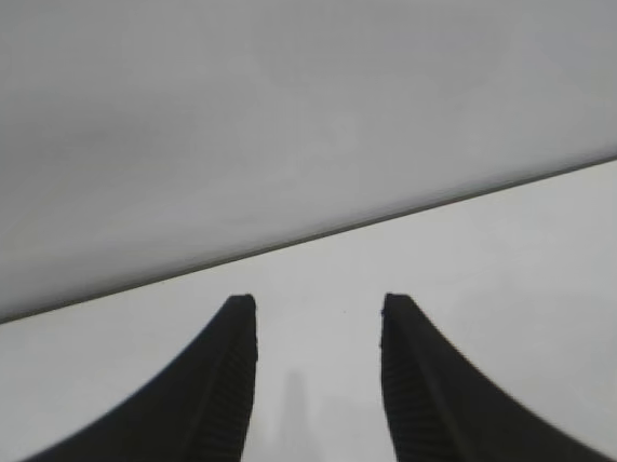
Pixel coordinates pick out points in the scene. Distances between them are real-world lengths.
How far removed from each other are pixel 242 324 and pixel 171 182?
0.538ft

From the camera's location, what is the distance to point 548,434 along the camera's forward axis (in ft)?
0.239

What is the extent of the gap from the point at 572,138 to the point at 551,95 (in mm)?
61

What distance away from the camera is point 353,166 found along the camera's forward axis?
291 mm

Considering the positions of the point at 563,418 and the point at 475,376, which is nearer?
the point at 475,376

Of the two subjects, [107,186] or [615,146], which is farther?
[615,146]

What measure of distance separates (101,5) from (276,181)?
12.9cm

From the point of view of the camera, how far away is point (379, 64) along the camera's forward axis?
0.747 feet

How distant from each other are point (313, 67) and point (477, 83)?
0.088 m

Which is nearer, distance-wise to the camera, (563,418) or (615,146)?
(563,418)

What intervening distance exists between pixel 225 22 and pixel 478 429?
0.157 metres

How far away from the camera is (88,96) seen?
0.648ft

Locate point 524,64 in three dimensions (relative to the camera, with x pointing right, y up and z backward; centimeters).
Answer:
(10.1, 7.8, -25.8)

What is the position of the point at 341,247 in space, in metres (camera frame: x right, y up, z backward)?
(0.019, -0.010, -0.320)

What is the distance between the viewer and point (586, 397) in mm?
286

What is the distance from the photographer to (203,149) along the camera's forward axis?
0.242m

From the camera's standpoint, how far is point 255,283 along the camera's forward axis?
1.010 ft

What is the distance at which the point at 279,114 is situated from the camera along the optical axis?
23.7 cm

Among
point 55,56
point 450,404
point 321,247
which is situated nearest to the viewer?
point 450,404

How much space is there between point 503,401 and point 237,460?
49 millimetres

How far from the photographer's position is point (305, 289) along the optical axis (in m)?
0.307

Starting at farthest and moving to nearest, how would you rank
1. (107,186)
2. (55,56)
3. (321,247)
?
1. (321,247)
2. (107,186)
3. (55,56)

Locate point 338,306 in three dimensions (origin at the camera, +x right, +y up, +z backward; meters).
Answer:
(0.016, -0.041, -0.304)
